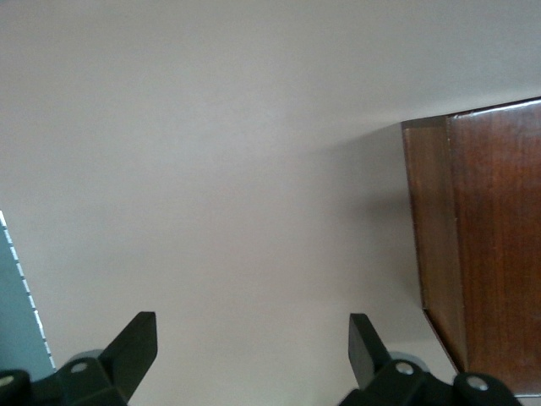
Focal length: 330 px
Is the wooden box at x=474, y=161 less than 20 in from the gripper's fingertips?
Yes.
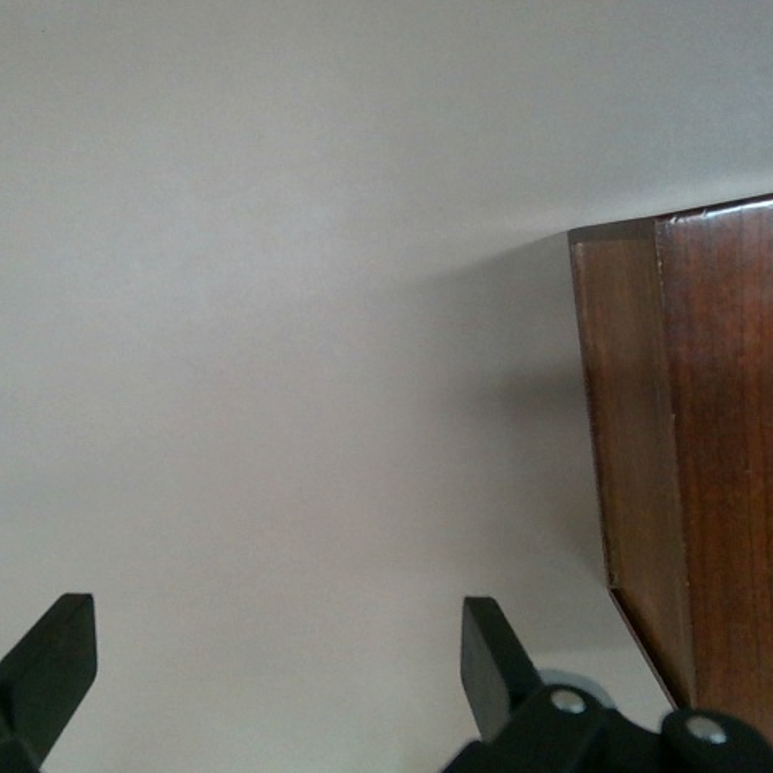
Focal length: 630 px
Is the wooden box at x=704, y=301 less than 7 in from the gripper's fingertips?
No.
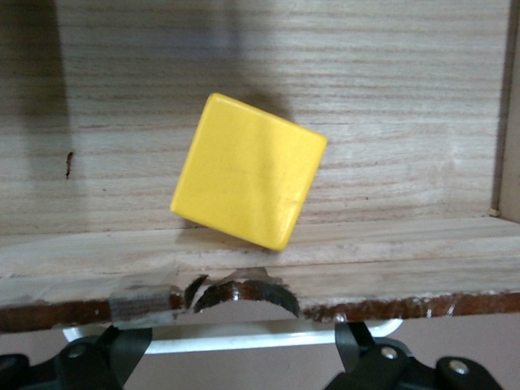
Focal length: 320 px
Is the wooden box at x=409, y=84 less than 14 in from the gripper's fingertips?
Yes.
